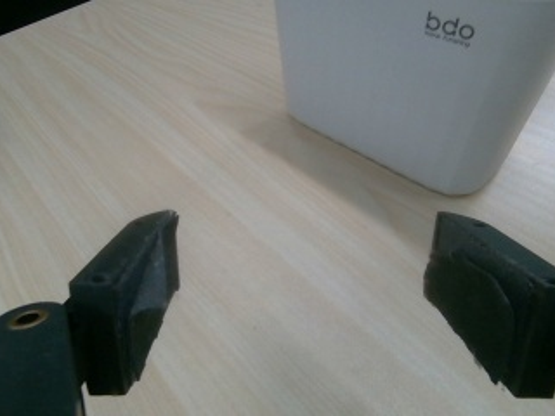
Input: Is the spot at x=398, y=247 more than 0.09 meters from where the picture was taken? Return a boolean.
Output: True
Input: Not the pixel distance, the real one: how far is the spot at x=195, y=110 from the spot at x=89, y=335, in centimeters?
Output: It's about 24.7 centimeters.
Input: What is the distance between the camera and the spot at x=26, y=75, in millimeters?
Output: 351 millimeters, roughly.
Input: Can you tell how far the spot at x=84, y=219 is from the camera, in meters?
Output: 0.230 meters from the camera.
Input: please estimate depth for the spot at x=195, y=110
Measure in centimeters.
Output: The depth is 29.1 centimeters.
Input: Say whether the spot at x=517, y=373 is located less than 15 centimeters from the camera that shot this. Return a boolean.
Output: True
